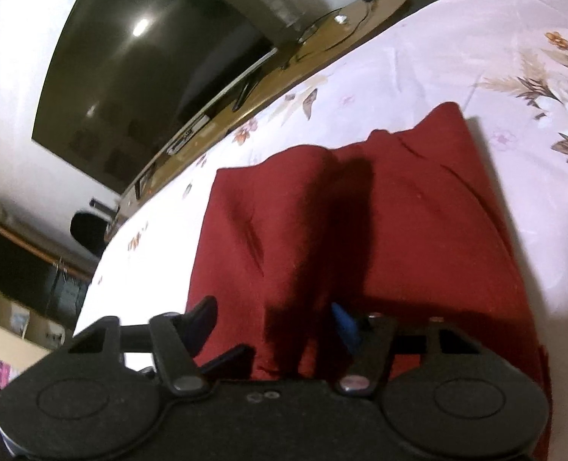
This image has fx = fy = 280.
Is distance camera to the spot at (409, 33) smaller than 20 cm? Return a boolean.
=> false
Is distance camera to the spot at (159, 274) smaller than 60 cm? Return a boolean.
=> true
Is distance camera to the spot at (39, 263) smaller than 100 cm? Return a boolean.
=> false
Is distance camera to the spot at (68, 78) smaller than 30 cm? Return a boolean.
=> false
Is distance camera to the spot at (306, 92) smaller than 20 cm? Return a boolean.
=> false
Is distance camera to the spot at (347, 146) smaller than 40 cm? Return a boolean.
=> true
